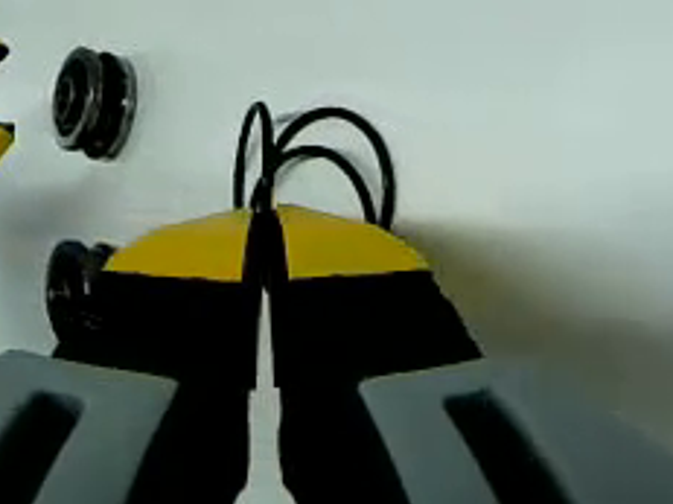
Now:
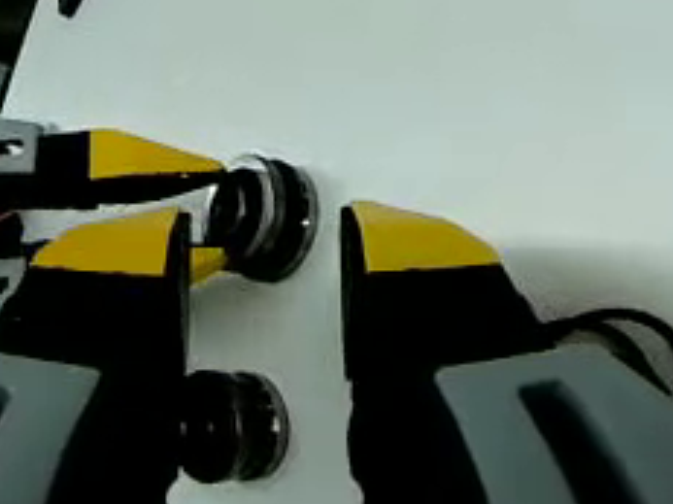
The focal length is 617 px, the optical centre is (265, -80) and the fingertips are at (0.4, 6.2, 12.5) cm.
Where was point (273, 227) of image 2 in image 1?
[94, 106]
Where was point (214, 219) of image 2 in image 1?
[55, 108]
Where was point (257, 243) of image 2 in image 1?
[83, 122]
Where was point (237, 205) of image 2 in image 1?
[69, 92]
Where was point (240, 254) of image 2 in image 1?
[71, 135]
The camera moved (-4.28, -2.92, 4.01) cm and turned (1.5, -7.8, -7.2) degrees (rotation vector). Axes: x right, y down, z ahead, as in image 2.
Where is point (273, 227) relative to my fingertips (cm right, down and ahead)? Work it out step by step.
Same point in image 1: (94, 106)
Lens distortion: too large to triangulate
Depth by eye: about 17.6 cm
Right of the camera: about 0.2 cm
Down from the camera: about 9.6 cm
Offset = (right, down, depth) - fingertips = (0.2, 9.6, 17.6) - (0.4, 6.2, 12.5) = (-0.2, 3.4, 5.1) cm
Would the fingertips close on that exact spot? no
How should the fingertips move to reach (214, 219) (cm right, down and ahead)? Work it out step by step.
Same point in image 1: (55, 108)
Lens distortion: too large to triangulate
Depth by eye: about 19.3 cm
Right of the camera: about -1.8 cm
Down from the camera: about 10.2 cm
Offset = (right, down, depth) - fingertips = (-1.8, 10.2, 19.3) - (0.4, 6.2, 12.5) = (-2.2, 4.0, 6.8) cm
Would the fingertips close on that exact spot? no
